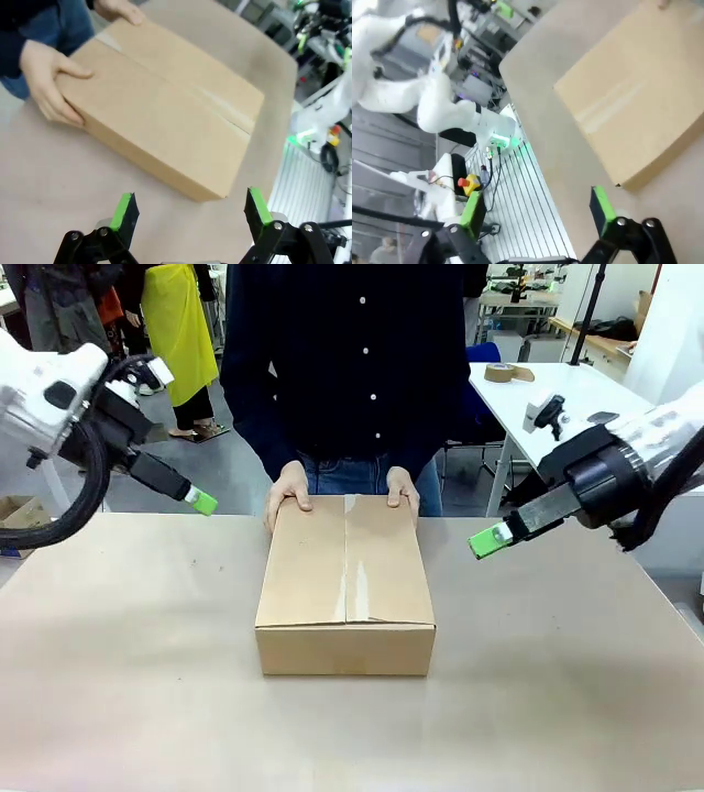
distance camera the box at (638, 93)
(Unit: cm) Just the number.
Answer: 27.4
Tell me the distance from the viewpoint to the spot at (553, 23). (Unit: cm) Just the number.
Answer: 67.1
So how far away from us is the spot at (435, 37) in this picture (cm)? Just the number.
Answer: 236.4
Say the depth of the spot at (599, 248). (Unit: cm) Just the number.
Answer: 8.7
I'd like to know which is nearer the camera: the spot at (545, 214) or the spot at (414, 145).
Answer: spot at (545, 214)
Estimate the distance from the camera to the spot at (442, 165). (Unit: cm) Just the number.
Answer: 99.0
